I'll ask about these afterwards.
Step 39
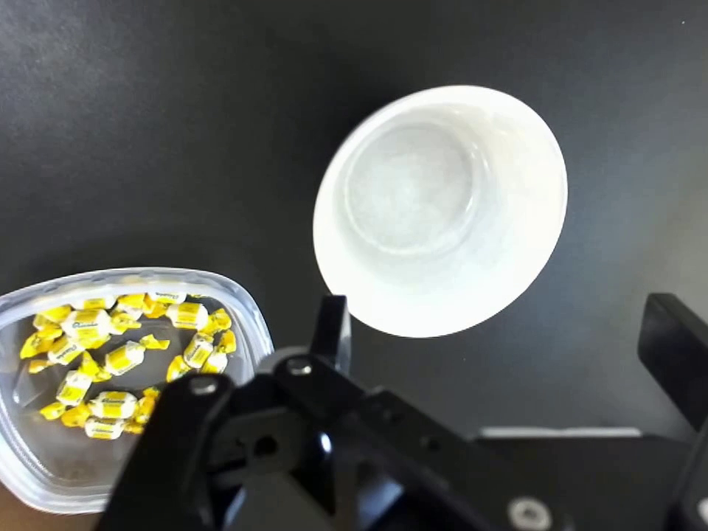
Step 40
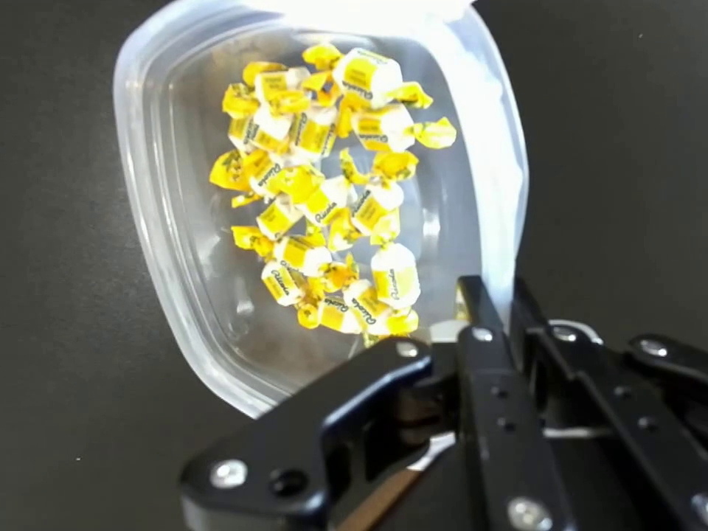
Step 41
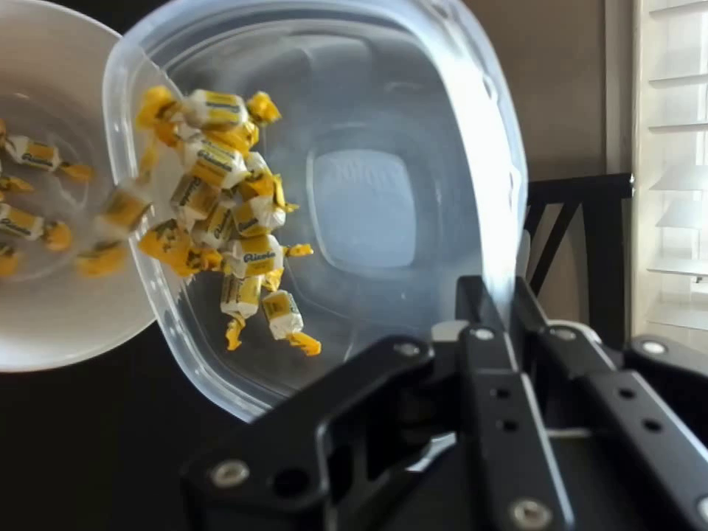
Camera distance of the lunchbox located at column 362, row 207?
About 0.232 m.
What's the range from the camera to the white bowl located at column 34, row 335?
About 0.302 m.
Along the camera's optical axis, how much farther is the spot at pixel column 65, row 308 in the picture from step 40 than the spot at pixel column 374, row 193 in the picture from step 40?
About 0.123 m.
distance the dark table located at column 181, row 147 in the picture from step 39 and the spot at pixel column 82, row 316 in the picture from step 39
About 0.128 m.
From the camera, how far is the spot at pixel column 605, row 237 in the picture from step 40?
About 0.347 m.
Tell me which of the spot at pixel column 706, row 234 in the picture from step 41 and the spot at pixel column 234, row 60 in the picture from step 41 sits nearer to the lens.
The spot at pixel column 234, row 60 in the picture from step 41.
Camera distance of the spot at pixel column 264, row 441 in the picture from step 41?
About 0.093 m.
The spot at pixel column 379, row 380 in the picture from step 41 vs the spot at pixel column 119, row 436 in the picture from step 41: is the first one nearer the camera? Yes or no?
Yes.
